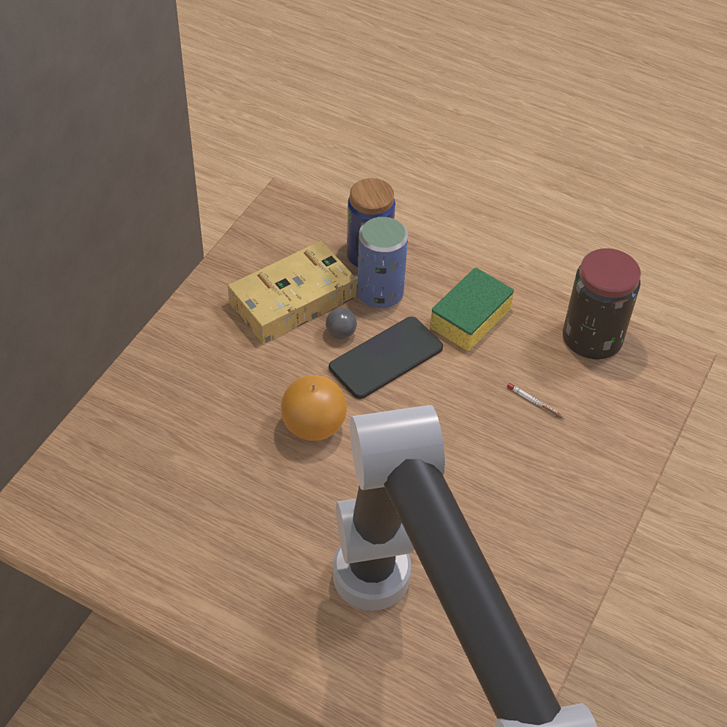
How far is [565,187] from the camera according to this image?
3068mm

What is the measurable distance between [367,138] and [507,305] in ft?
5.139

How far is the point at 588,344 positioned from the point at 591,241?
1366 mm

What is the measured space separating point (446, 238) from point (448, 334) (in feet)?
4.282

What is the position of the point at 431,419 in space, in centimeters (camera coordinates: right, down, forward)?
(6.2, 5.1, 111.0)

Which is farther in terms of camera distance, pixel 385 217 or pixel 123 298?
pixel 123 298

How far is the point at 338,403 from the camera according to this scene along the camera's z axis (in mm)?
1526

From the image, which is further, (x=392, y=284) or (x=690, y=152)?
(x=690, y=152)

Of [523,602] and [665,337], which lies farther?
[665,337]

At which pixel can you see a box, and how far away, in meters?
(291, 291), 1.673 meters

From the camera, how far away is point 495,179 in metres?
3.081

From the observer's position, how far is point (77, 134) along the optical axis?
1638 millimetres

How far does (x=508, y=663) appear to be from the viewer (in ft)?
3.388

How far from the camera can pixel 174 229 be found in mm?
1994

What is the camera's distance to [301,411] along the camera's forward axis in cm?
151.3

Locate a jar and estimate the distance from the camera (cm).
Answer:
(601, 303), 157.0 cm

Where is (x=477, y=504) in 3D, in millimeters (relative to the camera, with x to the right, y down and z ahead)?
(141, 175, 1514)

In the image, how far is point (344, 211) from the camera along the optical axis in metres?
1.830

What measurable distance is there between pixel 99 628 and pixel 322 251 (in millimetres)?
966
